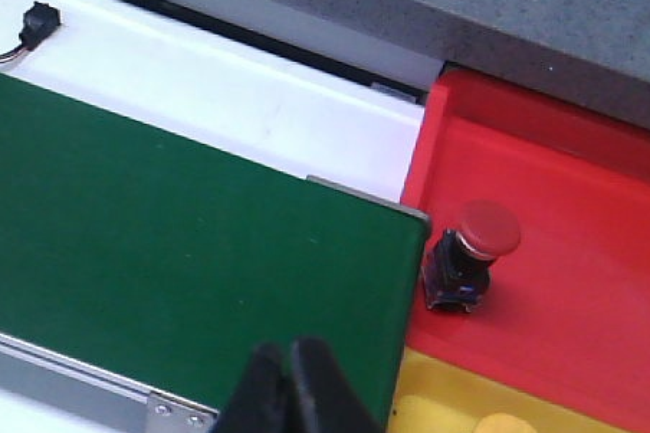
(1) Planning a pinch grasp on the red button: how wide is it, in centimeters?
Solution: Roughly 3.5 cm
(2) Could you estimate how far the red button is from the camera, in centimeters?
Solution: Roughly 40.5 cm
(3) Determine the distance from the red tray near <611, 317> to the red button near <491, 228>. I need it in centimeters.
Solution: Roughly 14.2 cm
